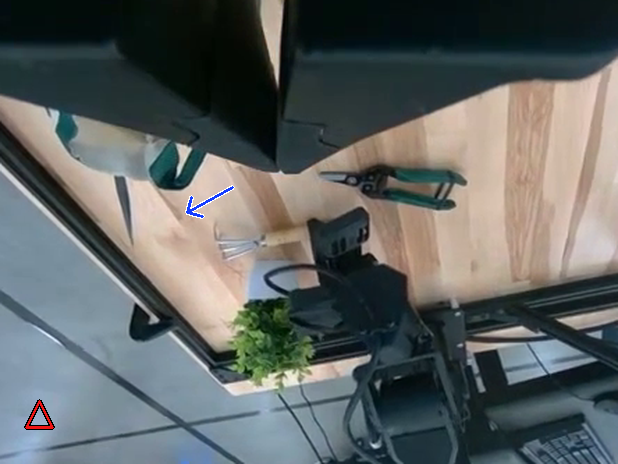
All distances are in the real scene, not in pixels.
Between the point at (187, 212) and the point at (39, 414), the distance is 127.2 inches.
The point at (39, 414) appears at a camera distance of 119.9 inches.
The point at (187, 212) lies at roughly 21.7 inches from the camera.
